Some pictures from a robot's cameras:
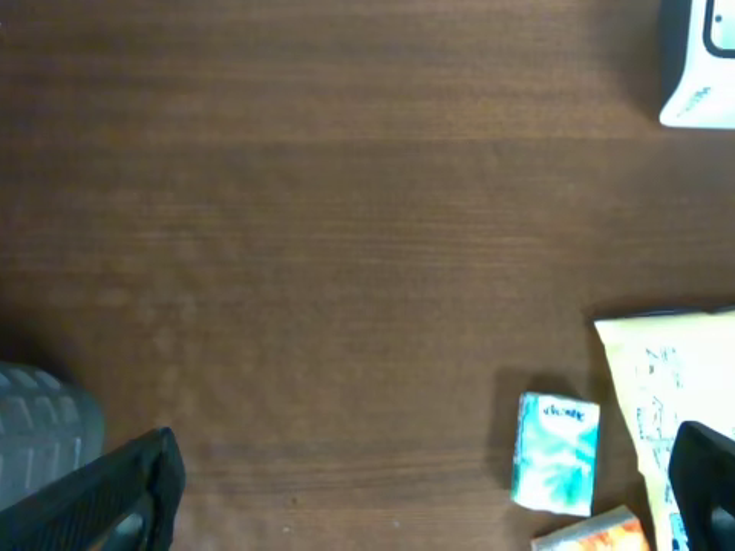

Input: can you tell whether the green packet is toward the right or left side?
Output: right
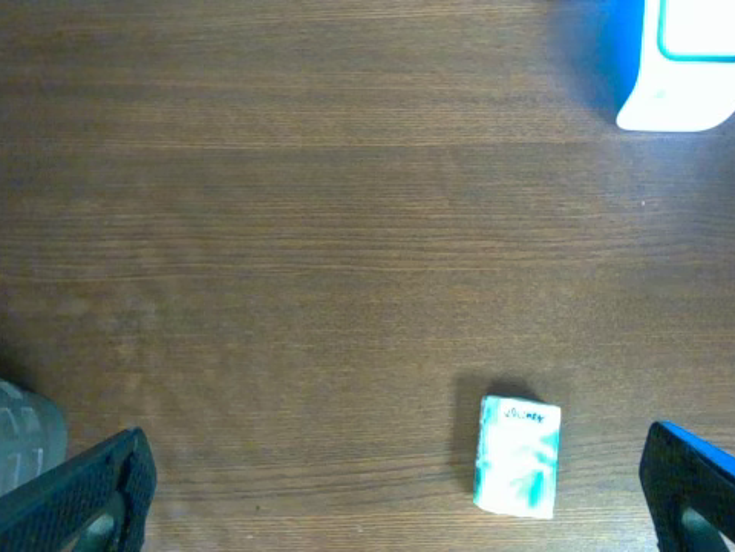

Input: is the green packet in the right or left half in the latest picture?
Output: right
